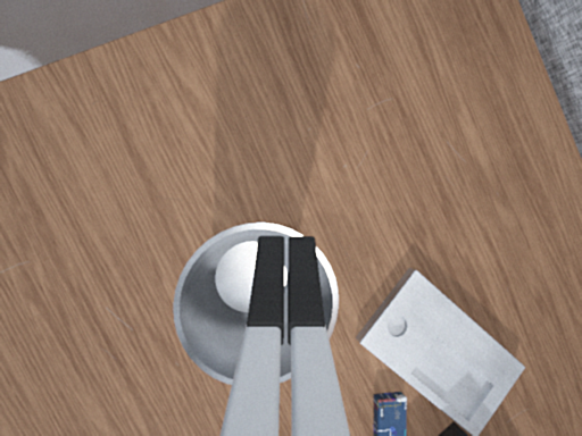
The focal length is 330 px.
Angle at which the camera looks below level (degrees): 80°
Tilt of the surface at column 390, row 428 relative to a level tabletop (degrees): 0°
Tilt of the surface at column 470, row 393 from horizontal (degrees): 0°
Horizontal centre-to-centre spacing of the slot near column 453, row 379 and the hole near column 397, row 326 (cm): 7 cm
